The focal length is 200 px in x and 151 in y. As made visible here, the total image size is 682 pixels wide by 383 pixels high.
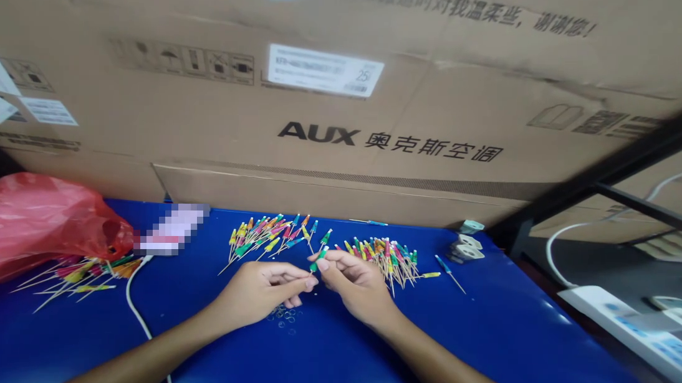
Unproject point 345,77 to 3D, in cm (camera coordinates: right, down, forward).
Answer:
(0.3, -20.0, 27.9)

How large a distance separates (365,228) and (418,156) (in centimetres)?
24.3

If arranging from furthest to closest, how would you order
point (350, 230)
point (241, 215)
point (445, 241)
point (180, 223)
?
point (445, 241)
point (350, 230)
point (241, 215)
point (180, 223)

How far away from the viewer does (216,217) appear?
41.5cm

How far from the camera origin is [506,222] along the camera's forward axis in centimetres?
60.6

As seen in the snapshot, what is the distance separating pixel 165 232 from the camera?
33.3cm

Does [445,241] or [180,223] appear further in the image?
[445,241]

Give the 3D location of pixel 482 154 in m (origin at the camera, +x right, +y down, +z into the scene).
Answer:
(0.243, -0.087, 0.422)

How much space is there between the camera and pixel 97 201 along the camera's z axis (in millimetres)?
303

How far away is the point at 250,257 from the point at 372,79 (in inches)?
16.73

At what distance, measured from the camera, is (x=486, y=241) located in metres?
0.598

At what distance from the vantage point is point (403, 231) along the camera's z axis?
1.773ft

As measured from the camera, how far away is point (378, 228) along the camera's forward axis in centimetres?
52.6

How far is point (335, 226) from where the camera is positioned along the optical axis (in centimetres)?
48.5

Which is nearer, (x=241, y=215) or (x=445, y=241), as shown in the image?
(x=241, y=215)

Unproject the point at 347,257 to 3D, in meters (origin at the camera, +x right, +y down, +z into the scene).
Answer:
(0.007, 0.119, 0.278)

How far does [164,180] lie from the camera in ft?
1.159

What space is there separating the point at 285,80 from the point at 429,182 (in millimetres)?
359

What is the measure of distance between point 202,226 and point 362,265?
0.358 metres

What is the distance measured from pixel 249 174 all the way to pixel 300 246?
222mm

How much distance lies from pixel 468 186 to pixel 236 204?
0.512 metres

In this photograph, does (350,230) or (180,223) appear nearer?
(180,223)

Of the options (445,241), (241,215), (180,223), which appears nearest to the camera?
(180,223)
